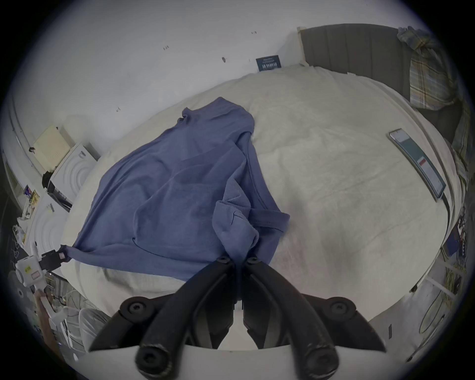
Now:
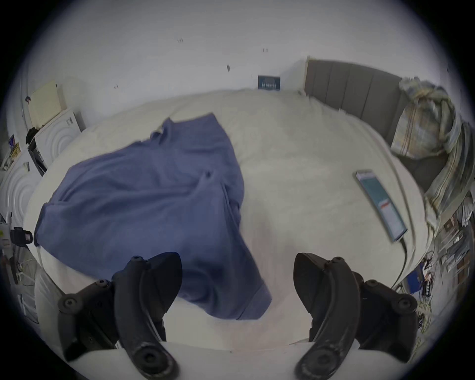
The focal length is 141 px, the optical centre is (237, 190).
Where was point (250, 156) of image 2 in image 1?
[283, 135]
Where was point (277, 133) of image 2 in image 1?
[301, 107]
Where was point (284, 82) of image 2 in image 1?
[284, 58]
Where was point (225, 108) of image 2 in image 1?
[236, 96]
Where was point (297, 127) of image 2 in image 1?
[317, 98]
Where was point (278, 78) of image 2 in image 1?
[276, 56]
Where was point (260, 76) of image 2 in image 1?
[258, 59]
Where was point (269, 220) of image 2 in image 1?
[326, 198]
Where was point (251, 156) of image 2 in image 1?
[284, 136]
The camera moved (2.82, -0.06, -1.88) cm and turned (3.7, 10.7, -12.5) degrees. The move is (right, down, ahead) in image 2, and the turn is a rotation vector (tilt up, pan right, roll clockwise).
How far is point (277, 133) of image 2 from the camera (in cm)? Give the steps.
Match in image 1: (301, 107)
Lens distortion: too large to triangulate
Estimated depth ≈ 32.0 cm
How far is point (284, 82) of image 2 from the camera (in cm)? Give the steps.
Match in image 1: (284, 58)
Lens distortion: too large to triangulate
Estimated depth ≈ 85.1 cm
